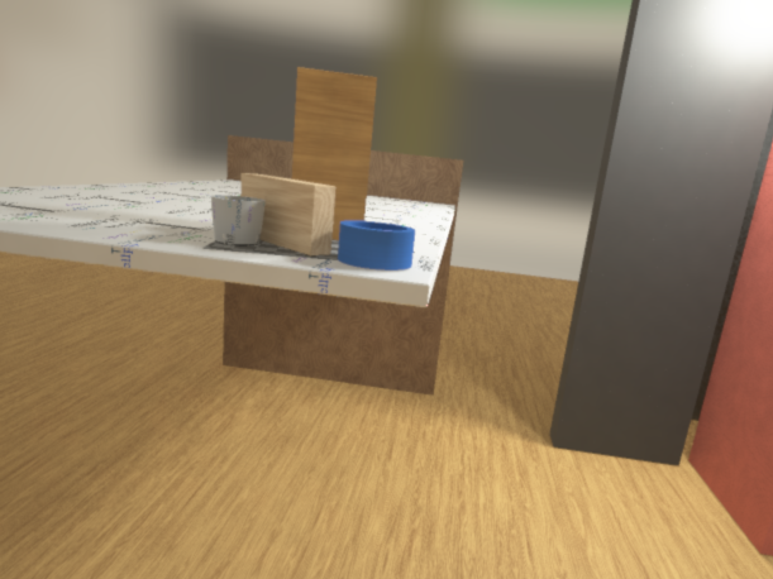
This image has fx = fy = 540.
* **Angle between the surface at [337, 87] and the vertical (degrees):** 0°
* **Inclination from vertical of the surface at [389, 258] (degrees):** 0°
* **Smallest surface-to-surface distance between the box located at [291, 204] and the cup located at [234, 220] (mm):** 8 mm
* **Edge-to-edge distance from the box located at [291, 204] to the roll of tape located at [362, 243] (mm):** 16 mm
